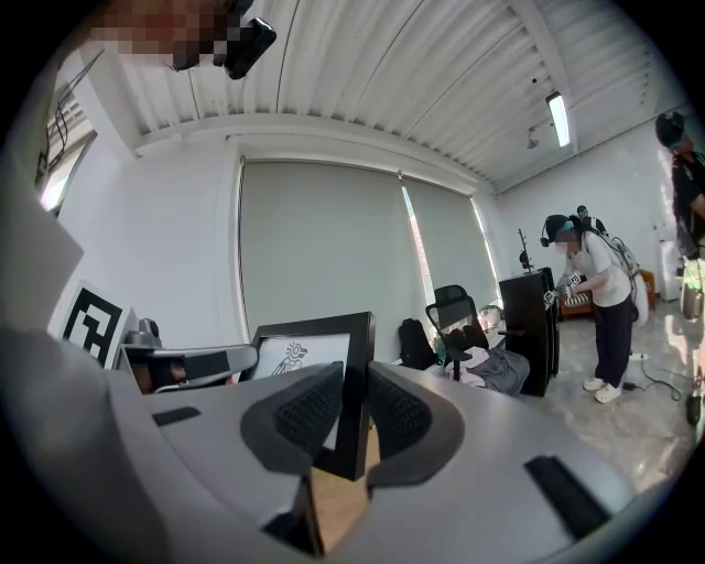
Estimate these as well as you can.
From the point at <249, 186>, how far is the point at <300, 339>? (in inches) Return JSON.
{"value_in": 65.5}

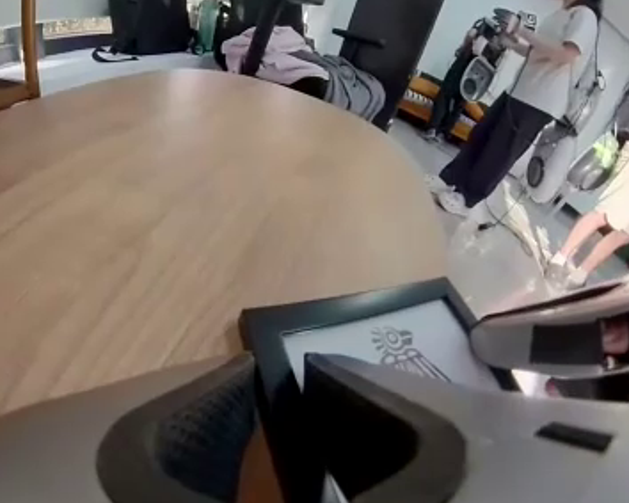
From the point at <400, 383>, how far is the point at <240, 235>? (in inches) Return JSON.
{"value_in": 5.4}

